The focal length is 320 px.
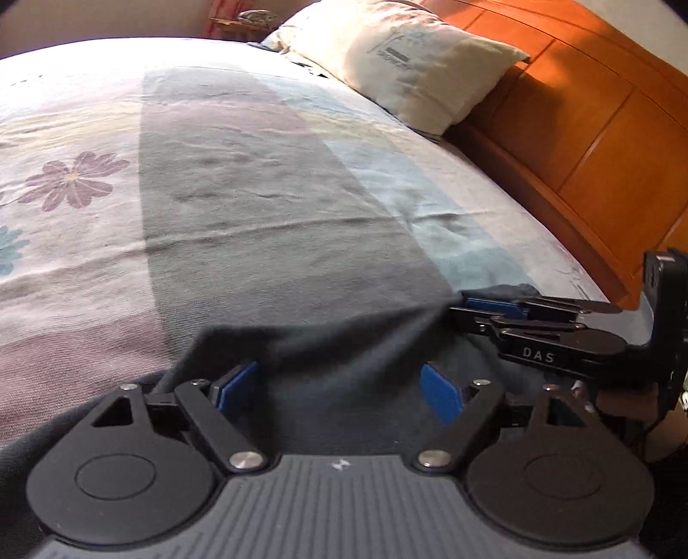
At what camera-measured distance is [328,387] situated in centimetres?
16.6

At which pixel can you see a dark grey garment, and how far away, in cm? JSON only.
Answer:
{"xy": [344, 387], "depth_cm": 16.9}

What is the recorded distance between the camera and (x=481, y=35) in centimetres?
65.0

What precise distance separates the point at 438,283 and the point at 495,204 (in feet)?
1.192

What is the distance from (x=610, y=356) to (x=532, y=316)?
93 millimetres

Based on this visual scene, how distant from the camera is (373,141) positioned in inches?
19.64

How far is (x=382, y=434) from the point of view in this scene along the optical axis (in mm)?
158

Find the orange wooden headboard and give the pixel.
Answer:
(597,115)

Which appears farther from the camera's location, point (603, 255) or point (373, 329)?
point (603, 255)

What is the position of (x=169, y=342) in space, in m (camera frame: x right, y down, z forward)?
(-0.090, 0.027, 0.151)

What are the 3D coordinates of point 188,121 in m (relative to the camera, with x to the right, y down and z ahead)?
(-0.184, -0.205, 0.315)

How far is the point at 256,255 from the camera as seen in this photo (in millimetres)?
218

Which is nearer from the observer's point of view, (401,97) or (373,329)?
(373,329)

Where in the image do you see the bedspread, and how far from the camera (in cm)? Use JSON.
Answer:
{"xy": [267, 193], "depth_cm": 27.4}

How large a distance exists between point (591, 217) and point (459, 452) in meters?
0.734

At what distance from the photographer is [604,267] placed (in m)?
0.519

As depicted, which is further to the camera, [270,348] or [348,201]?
[348,201]

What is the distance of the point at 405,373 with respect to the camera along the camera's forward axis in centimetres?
18.7

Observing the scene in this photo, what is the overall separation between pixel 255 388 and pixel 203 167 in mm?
221

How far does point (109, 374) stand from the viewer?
0.124m
